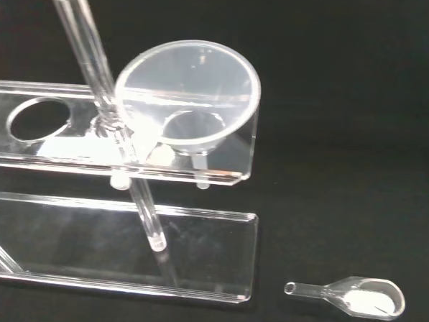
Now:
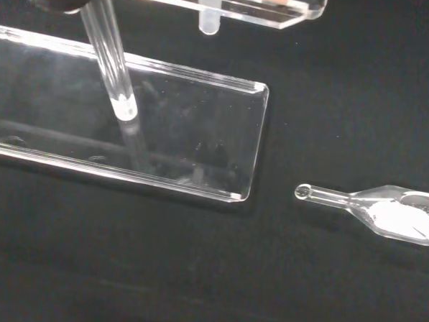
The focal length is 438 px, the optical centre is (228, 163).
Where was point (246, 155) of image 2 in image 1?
[246, 266]
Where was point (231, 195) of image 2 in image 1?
[238, 296]
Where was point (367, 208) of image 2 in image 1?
[341, 297]
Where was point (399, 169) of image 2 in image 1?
[362, 264]
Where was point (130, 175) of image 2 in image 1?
[164, 290]
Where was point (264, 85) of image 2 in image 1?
[254, 215]
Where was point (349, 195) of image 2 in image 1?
[324, 287]
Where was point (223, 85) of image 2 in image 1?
[225, 218]
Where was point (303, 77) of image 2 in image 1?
[282, 205]
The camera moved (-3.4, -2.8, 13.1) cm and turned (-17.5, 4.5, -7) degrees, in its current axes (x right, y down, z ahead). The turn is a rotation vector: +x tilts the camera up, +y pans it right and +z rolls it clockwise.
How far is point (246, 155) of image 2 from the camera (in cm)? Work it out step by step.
Same point in image 1: (246, 266)
Lens distortion: small
Without the rotation = (246, 266) rotated by (17.5, -4.5, 7) degrees = (207, 130)
Disparity in x = 207 − 246 = -39 px
Pixels from centre = 207 − 228 = -21 px
Depth = (focal length × move right − pixels from centre × move ahead) / disparity = (438 × (-3.4) − (-21) × 13.1) / (-39) = (-1489.2 − (-275.1)) / (-39) = -1214.1 / (-39) = 31.1 cm
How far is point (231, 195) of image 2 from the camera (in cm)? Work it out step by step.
Same point in image 1: (238, 296)
Lens distortion: small
Without the rotation = (238, 296) rotated by (17.5, -4.5, 7) degrees = (196, 157)
Disparity in y = 157 − 195 = -38 px
Pixels from centre = 157 − 163 = -6 px
Depth = (focal length × move down − pixels from centre × move ahead) / disparity = (438 × (-2.8) − (-6) × 13.1) / (-38) = (-1226.4 − (-78.6)) / (-38) = -1147.8 / (-38) = 30.2 cm
